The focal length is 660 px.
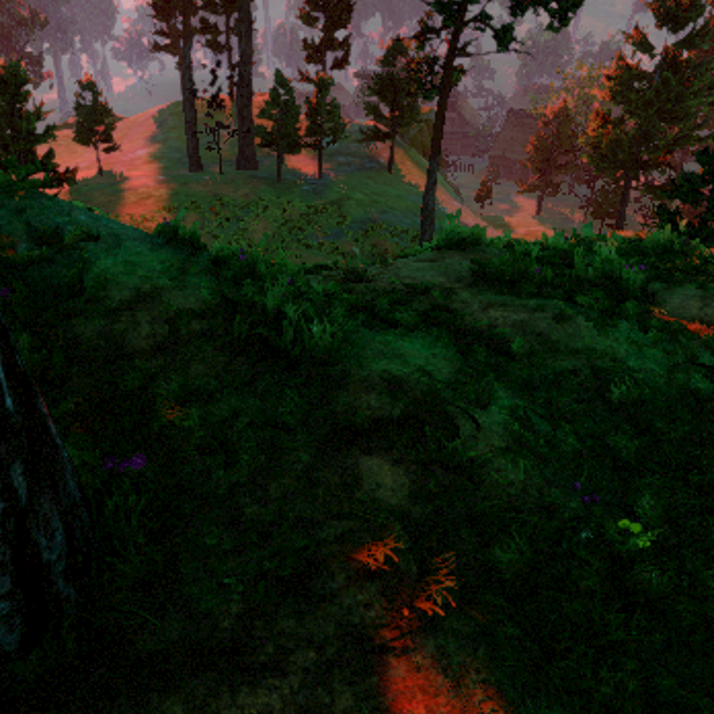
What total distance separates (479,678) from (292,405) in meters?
1.57

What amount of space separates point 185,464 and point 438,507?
3.97ft

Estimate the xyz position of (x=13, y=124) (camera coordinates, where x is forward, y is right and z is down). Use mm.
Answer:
(30786, -17109, -11558)

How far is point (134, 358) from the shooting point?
3903 millimetres

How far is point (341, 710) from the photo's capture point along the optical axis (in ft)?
7.25

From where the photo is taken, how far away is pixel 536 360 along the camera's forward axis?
4551 millimetres

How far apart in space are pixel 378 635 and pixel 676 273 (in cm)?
692

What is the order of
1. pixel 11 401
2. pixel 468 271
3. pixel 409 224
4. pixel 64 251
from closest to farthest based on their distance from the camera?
pixel 11 401
pixel 64 251
pixel 468 271
pixel 409 224

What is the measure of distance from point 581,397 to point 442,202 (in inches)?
1763

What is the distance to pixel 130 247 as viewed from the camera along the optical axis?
4965mm

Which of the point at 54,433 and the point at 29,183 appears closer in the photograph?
the point at 54,433

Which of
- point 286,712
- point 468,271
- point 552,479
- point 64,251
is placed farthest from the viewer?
point 468,271

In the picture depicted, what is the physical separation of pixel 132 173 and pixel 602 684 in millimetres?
45860

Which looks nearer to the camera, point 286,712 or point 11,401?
point 11,401

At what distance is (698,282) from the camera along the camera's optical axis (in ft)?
25.6

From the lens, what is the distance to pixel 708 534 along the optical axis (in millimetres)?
3448

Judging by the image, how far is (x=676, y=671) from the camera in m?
2.69

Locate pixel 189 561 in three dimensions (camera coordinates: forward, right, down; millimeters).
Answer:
(2605, -697, 846)

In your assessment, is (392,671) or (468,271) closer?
(392,671)

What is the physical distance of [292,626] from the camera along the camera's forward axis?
243 cm

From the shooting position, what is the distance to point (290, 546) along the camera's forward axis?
2.72 m

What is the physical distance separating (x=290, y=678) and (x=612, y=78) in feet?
172

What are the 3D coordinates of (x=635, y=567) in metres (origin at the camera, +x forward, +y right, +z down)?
(2.84, 1.10, 0.86)
